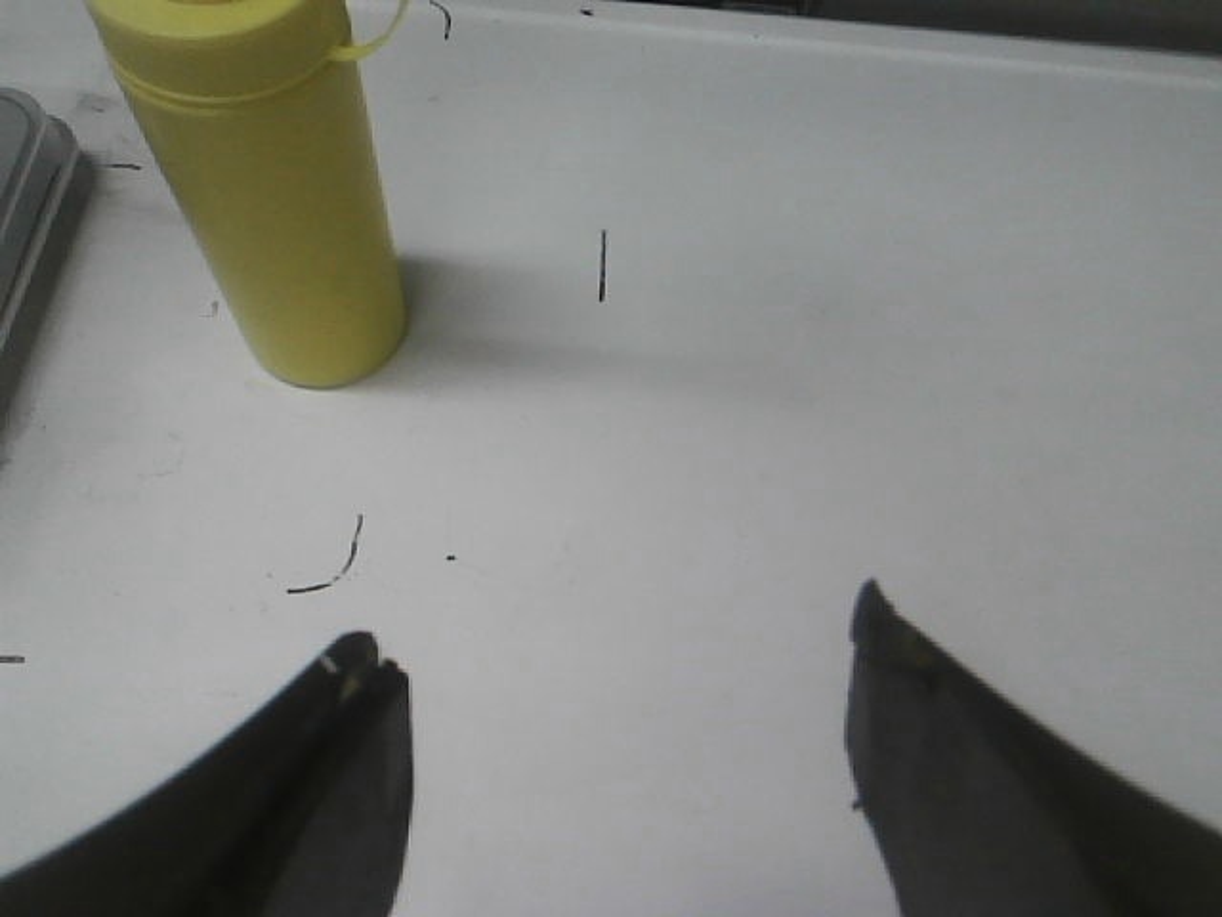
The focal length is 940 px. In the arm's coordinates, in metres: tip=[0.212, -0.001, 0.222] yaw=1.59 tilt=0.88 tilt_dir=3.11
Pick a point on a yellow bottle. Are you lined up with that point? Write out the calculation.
Yellow bottle: at (243, 86)
Spot straight below the gripper: (591, 867)
Gap right in the image ≈ -0.089 m
Gap up in the image ≈ 0.164 m
Image right, in the arm's axes = (cos(yaw), sin(yaw)) = (cos(1.59), sin(1.59)) = (-0.019, 1.000)
Image up, in the arm's axes = (-sin(yaw), cos(yaw)) = (-1.000, -0.019)
Move = gap right × image right + gap up × image up = -0.089 × (-0.019, 1.000) + 0.164 × (-1.000, -0.019) = (-0.162, -0.092) m
Target = tip + move = (0.212, -0.001) + (-0.162, -0.092) = (0.050, -0.093) m
Length of the move = √((-0.162)² + (-0.092)²) = 0.186 m
Lined up (within 0.02 m)? 0.186 ≥ 0.02, so no
